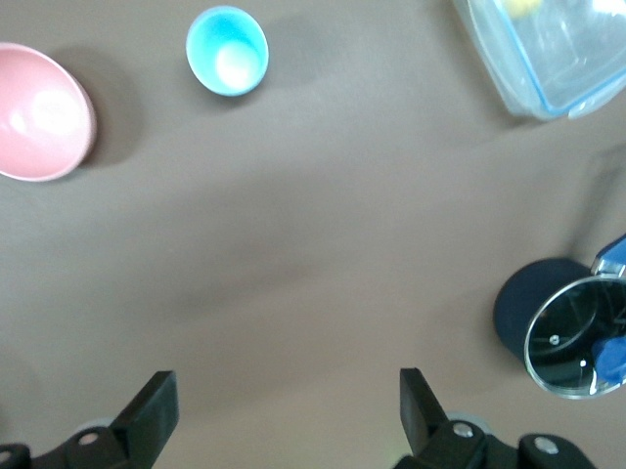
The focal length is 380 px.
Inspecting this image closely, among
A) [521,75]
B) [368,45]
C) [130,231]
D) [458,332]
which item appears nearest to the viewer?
[521,75]

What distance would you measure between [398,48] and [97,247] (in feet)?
1.464

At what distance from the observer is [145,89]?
43.5 centimetres

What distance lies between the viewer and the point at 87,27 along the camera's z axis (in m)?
0.414

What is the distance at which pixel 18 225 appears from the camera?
18.39 inches

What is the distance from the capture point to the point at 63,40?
0.416 m

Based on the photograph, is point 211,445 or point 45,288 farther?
point 211,445

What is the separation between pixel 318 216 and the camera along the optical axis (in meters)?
0.489

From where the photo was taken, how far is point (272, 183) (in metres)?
0.474

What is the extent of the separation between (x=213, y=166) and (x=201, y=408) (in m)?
0.357

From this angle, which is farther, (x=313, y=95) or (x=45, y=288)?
(x=45, y=288)

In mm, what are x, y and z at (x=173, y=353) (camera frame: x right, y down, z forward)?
(-199, 165, 529)

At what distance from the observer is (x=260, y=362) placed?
54.2 centimetres

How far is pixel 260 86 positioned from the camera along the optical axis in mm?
443

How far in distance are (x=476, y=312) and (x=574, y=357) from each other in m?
0.139

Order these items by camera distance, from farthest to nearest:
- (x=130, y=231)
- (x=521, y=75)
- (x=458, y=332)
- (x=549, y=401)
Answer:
(x=549, y=401)
(x=458, y=332)
(x=130, y=231)
(x=521, y=75)

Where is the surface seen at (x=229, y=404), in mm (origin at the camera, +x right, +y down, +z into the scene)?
(-127, 249, 558)

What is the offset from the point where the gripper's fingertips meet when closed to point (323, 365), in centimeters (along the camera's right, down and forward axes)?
(2.2, 13.0, 38.7)

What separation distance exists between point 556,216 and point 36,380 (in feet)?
2.482

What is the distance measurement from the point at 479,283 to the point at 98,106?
0.540 meters

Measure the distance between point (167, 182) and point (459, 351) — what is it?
47.2 centimetres

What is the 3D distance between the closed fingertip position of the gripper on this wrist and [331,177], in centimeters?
34.2

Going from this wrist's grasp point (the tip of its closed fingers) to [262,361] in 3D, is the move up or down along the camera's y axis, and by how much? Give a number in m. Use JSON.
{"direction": "down", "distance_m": 0.120}

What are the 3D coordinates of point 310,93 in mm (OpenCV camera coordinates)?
(-6, -170, 449)

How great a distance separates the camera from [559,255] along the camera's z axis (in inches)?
20.84

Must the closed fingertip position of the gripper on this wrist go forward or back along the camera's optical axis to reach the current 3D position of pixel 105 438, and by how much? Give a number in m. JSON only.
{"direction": "back", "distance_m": 0.061}

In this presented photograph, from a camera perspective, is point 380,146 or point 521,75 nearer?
point 521,75
